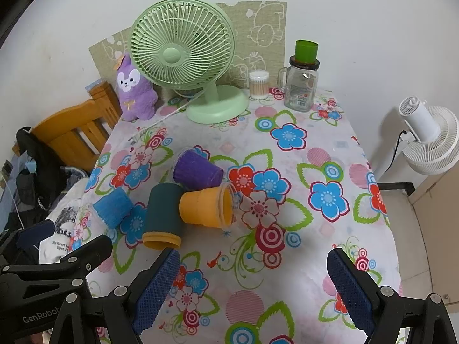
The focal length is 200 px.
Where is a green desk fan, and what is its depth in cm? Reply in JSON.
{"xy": [183, 41], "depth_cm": 23.8}
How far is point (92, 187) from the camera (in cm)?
38.6
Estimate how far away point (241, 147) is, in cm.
41.8
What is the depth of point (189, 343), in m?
0.230
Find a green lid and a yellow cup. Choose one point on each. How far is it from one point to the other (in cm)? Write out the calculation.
Green lid: at (306, 49), depth ≈ 33.1 cm
Yellow cup: at (209, 207), depth ≈ 27.8 cm
Offset across the image ≈ 38.5 cm
Depth offset = 33.1 − 27.8 = 5.3 cm
Straight-line distance = √(offset across the image² + depth offset²) = √(38.5² + 5.3²) = 38.9 cm
